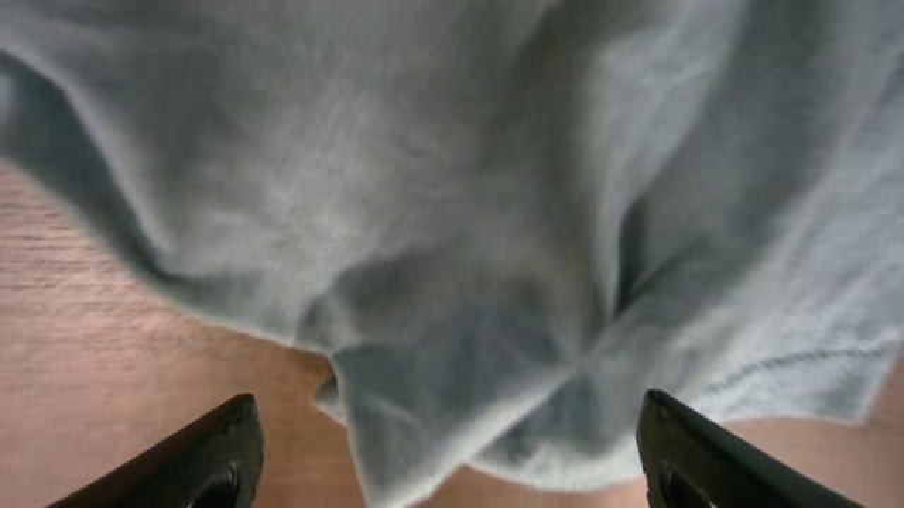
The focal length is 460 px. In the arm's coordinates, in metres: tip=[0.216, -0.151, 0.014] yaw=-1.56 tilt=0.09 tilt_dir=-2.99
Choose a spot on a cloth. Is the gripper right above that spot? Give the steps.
Cloth: pixel (541, 203)
Going straight down, the gripper lands at: (448, 355)
Error right in the image: about 0.019 m
Error up in the image: about 0.038 m
Image right, in the arm's axes = (cos(yaw), sin(yaw)) = (cos(-1.56), sin(-1.56)) = (0.011, -1.000)
Image up, in the arm's axes = (-sin(yaw), cos(yaw)) = (1.000, 0.011)
Move = error right * image right + error up * image up = 0.019 * (0.011, -1.000) + 0.038 * (1.000, 0.011) = (0.038, -0.019) m
New position = tip + move = (0.216, -0.151) + (0.038, -0.019) = (0.254, -0.170) m
Length of the move = sqrt(0.038^2 + (-0.019)^2) = 0.042 m
Lined up (within 0.02 m)? 0.042 >= 0.02, so no
